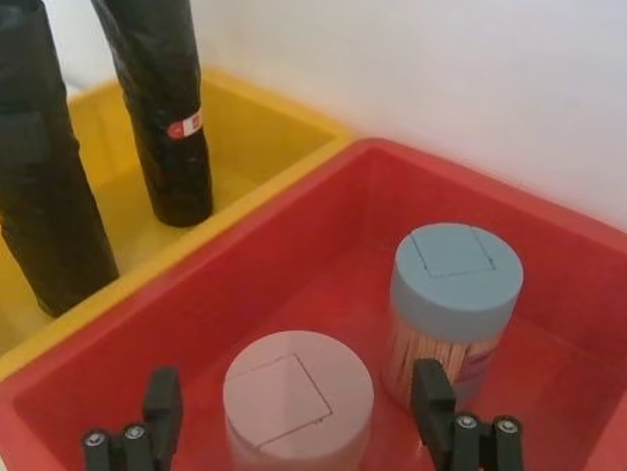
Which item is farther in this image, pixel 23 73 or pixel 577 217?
pixel 577 217

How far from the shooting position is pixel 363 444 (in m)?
0.17

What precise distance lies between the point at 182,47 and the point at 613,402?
24.8cm

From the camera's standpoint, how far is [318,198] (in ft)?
0.94

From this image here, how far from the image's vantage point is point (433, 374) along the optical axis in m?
0.17

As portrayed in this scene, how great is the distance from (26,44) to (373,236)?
0.681ft

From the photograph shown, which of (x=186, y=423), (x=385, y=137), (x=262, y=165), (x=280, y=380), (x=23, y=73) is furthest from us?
(x=262, y=165)

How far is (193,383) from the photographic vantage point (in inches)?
10.44

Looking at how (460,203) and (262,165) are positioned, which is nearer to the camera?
(460,203)

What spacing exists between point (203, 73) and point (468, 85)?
0.616ft

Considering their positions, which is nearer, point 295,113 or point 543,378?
point 543,378

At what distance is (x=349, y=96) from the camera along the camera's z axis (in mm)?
327

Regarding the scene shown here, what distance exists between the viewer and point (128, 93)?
11.75 inches

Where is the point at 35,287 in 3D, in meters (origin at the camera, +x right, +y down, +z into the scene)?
(-0.147, 0.028, 0.281)

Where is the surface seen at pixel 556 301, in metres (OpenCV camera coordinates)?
(0.118, 0.032, 0.278)

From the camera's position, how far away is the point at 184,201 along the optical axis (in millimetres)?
344

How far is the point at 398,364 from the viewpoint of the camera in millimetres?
240

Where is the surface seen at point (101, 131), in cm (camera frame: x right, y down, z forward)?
(-14.7, -7.2, 37.6)

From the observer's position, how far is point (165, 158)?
1.057 ft

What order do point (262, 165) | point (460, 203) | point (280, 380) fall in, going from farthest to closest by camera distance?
1. point (262, 165)
2. point (460, 203)
3. point (280, 380)

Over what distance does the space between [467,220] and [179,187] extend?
169 millimetres

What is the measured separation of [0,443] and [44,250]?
10.8cm

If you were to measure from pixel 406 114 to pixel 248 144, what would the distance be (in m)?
0.11
